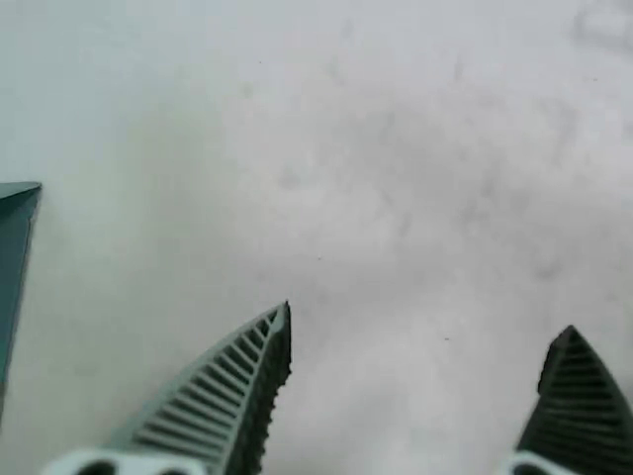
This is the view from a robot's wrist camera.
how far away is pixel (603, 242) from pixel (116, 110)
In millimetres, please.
That's roughly 217 mm.

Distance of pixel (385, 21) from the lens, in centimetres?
The depth is 20.1 cm.

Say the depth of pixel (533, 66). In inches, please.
The camera is 7.3 in from pixel (533, 66).

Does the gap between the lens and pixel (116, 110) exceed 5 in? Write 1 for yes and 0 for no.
1

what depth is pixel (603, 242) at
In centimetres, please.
Its depth is about 16.3 cm.

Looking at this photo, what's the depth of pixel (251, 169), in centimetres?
Roughly 19.5 cm from the viewpoint.

